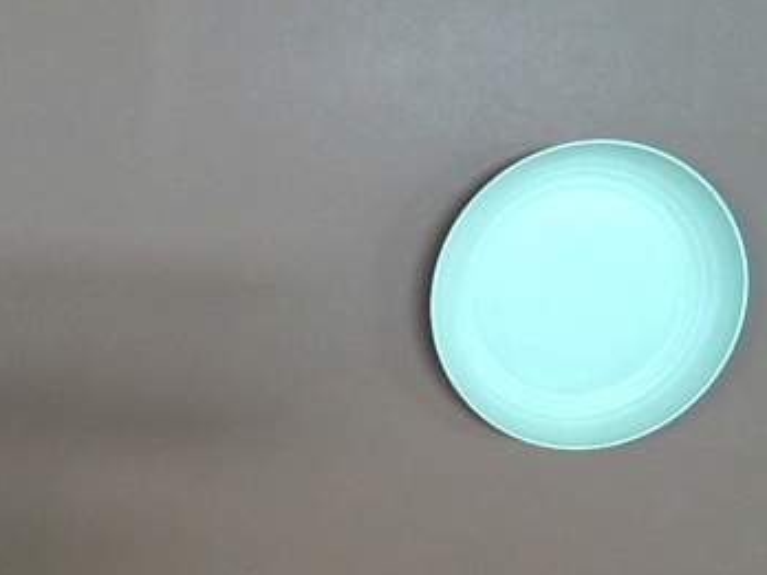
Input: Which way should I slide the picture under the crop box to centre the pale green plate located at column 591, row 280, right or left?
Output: left
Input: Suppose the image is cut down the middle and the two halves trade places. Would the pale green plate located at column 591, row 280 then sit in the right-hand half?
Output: no
